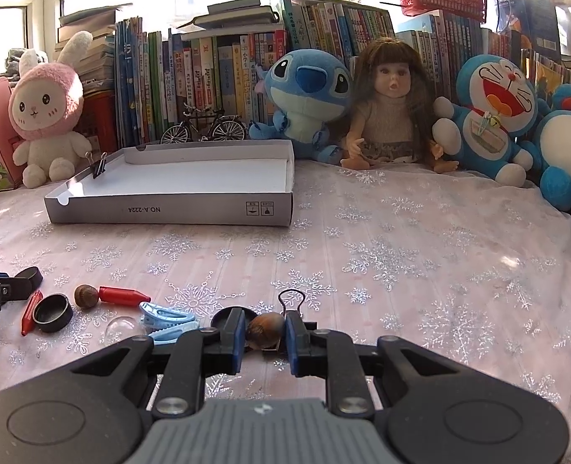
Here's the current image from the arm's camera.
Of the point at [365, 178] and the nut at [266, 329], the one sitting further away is the point at [365, 178].
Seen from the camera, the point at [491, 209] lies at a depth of 35 centimetres.
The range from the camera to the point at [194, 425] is 5 centimetres.
